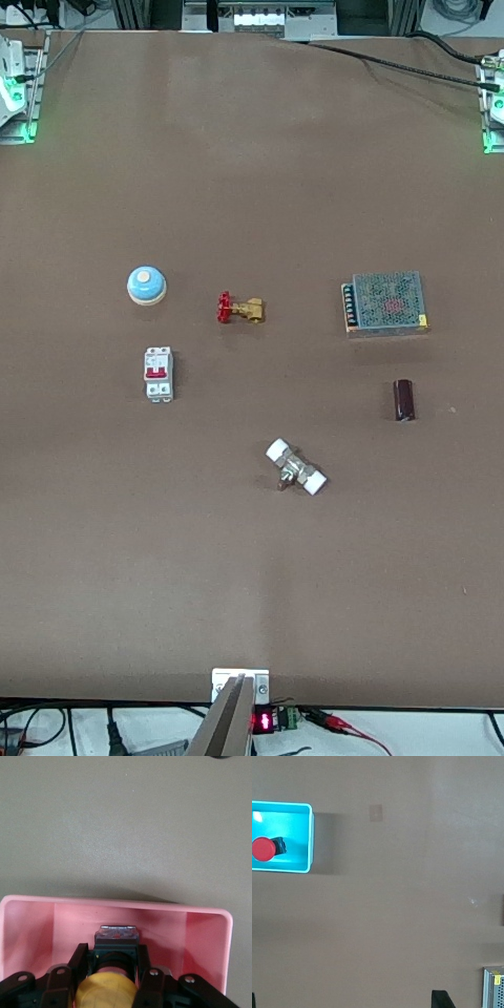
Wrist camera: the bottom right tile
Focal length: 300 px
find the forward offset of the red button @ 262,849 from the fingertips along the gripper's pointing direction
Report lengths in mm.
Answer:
312 mm.
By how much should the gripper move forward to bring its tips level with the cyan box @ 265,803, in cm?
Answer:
31.5 cm.
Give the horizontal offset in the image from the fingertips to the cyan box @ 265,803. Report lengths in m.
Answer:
Left: 0.145 m.
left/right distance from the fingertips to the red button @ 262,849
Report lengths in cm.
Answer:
Left: 15.0 cm.
